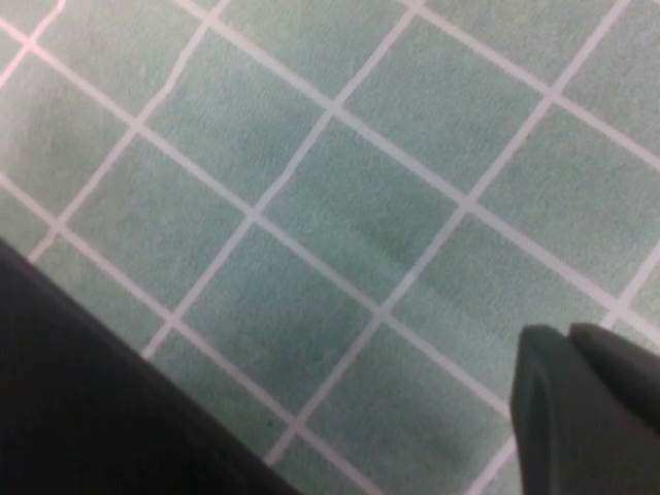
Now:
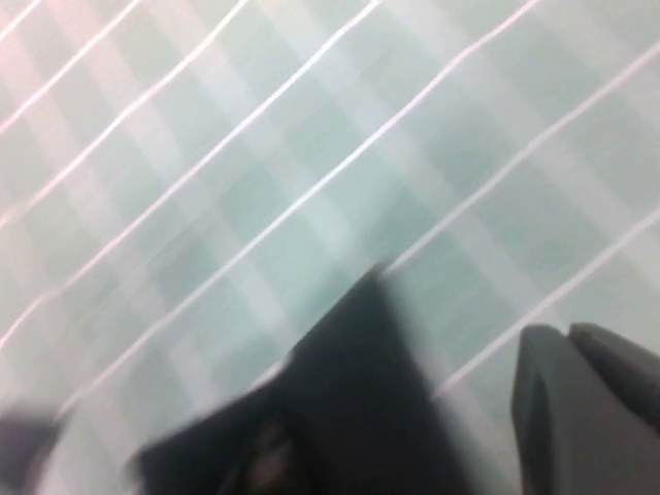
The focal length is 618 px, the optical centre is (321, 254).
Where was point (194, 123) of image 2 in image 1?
out of view
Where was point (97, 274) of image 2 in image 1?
out of view
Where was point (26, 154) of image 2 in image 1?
out of view
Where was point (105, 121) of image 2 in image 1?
out of view
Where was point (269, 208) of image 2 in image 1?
out of view
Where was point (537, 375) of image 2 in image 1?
on the gripper
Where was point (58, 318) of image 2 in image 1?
out of view
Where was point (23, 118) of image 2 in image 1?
out of view
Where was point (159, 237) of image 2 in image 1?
out of view
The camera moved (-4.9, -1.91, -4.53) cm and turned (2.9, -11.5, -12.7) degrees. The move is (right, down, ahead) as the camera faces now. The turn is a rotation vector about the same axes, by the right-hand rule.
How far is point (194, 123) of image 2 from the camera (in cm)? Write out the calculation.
Same point in image 1: out of view, so can't triangulate
Depth by eye ≈ 28.4 cm
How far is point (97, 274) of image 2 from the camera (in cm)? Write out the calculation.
Same point in image 1: out of view, so can't triangulate
Depth by eye ≈ 27.9 cm
